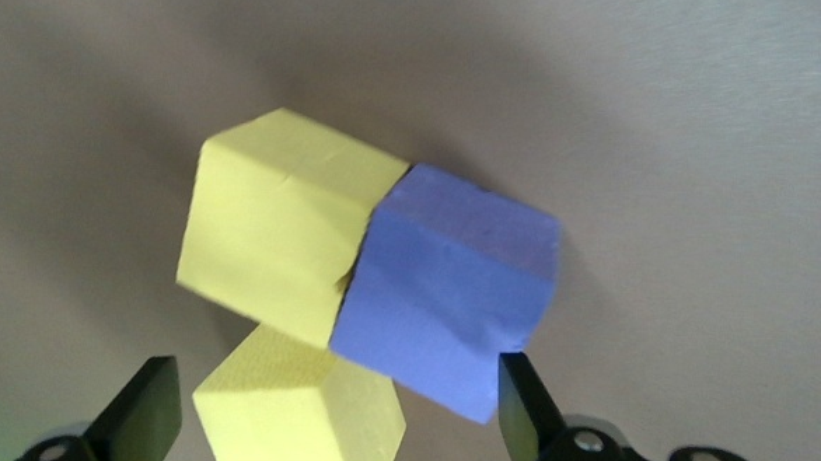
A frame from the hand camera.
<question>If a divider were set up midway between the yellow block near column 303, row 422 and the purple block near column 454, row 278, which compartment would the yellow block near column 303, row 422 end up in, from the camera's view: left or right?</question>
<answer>Left.</answer>
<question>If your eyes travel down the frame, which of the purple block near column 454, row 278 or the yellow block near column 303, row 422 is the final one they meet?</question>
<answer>The yellow block.</answer>
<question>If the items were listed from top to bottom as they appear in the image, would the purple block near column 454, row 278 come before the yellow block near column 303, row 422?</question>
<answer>Yes.</answer>
